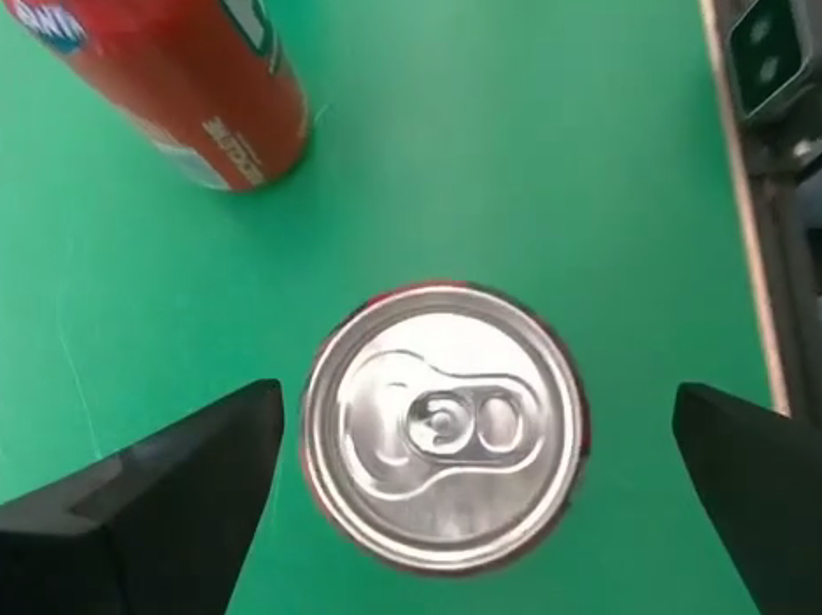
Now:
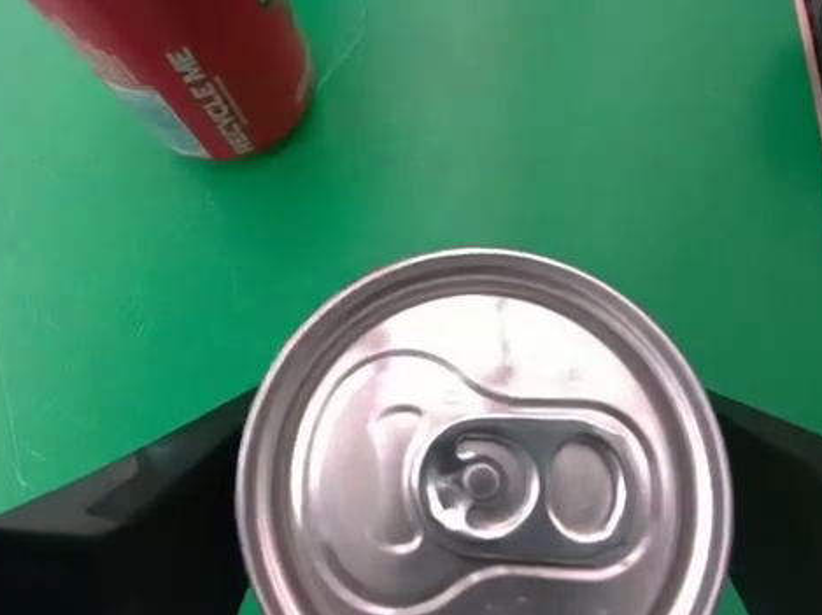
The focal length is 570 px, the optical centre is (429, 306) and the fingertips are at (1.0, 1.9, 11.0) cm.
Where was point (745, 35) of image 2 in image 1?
[667, 63]
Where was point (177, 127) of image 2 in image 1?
[207, 170]
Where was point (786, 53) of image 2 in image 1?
[698, 78]
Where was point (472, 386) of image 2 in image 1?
[435, 369]
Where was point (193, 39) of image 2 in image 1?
[221, 110]
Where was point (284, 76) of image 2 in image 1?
[289, 122]
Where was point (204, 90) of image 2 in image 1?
[228, 143]
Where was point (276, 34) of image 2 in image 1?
[282, 94]
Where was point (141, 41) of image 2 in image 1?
[181, 114]
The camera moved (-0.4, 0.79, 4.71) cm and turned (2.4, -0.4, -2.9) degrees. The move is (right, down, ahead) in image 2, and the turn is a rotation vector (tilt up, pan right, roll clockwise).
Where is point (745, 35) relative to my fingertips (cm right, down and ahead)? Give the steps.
Same point in image 1: (667, 63)
Lens distortion: small
With the camera's turn undone = (667, 63) rotated by (-2.4, 0.4, 2.9) degrees = (679, 102)
Shift in y = 102 - 35 = 67 px
Pixels from centre = 102 - 306 = -204 px
Depth = (focal length * move down - pixels from centre * move ahead) / shift = (570 * 0.79 - (-204) * 4.71) / 67 = (450.3 - (-960.84)) / 67 = 1411.14 / 67 = 21.1 cm
Right of the camera: about 11.9 cm
Down from the camera: about -10.1 cm
Offset = (right, down, depth) - fingertips = (11.9, -10.1, 21.1) - (1.0, 1.9, 11.0) = (10.9, -12.0, 10.1) cm
If I closed now, would that point be between the fingertips? no
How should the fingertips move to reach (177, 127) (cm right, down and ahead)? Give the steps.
Same point in image 1: (207, 170)
Lens distortion: small
With the camera's turn undone = (207, 170) rotated by (-2.4, 0.4, 2.9) degrees = (220, 185)
Shift in y = 185 - 127 = 58 px
Pixels from centre = 185 - 306 = -121 px
Depth = (focal length * move down - pixels from centre * move ahead) / shift = (570 * 0.79 - (-121) * 4.71) / 58 = (450.3 - (-569.91)) / 58 = 1020.21 / 58 = 17.6 cm
Right of the camera = (x - centre x) * depth / focal length = (177 - 429) * 17.6 / 570 = -7.8 cm
Down from the camera = (y - centre y) * depth / focal length = (127 - 306) * 17.6 / 570 = -5.5 cm
Offset = (right, down, depth) - fingertips = (-7.8, -5.5, 17.6) - (1.0, 1.9, 11.0) = (-8.8, -7.4, 6.6) cm
If I closed now, would that point be between the fingertips? no
